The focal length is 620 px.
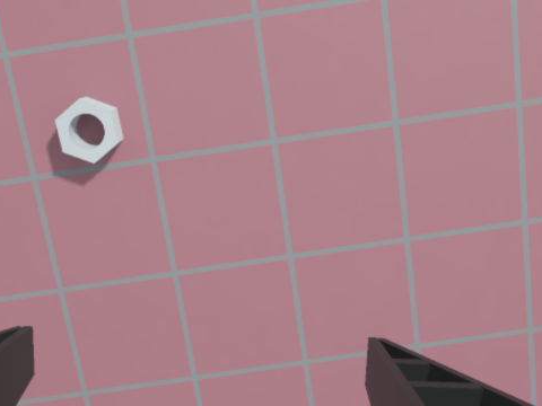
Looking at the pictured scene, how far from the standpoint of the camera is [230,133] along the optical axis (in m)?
0.221

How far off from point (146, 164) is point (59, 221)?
0.039 metres

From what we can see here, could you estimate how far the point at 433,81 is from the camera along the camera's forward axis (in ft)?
0.723

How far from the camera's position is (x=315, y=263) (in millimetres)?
234

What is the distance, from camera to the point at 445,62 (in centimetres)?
21.9

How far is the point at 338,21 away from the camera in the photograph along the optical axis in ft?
0.703

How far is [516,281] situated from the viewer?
239 millimetres

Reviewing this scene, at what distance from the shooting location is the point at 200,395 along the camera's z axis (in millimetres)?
245

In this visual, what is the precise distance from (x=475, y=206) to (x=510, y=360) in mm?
65

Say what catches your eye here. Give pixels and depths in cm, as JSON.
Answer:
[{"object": "nut", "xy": [72, 135], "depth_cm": 21.2}]

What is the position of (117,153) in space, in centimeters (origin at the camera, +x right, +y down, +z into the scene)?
(-5.5, -1.8, 22.1)

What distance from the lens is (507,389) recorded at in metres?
0.250

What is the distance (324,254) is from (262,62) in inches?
2.91

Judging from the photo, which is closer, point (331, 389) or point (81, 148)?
point (81, 148)

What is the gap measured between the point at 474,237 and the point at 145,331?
129mm

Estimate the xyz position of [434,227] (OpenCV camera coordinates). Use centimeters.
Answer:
(6.0, 0.9, 23.3)
